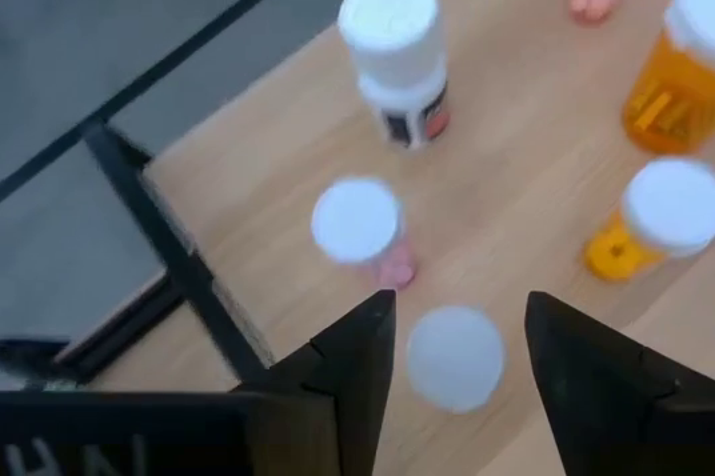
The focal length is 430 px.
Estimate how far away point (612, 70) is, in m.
0.203
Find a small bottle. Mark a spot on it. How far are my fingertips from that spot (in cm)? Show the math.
Where the fingertips would meet: pixel (462, 315), depth ≈ 11.0 cm
Small bottle: pixel (668, 220), depth ≈ 11.8 cm
Ahead = object depth - fingertip depth = 11.8 - 11.0 = 0.8 cm
Right of the fingertips ≈ 5.8 cm
Down from the fingertips ≈ -2.4 cm
Distance = sqrt(ahead^2 + right^2 + down^2) = sqrt(0.8^2 + 5.8^2 + (-2.4)^2) = 6.3 cm
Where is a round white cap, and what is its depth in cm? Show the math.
Location: (358, 207)
Opposite edges: (312, 220), (400, 220)
Size in pixels = 400 - 312 = 88 px
True size ≈ 2.7 cm
Depth = focal length * true size / size in pixels = 430 * 2.7 / 88 = 13.2 cm
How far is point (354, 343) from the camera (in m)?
0.077
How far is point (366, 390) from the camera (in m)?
0.078
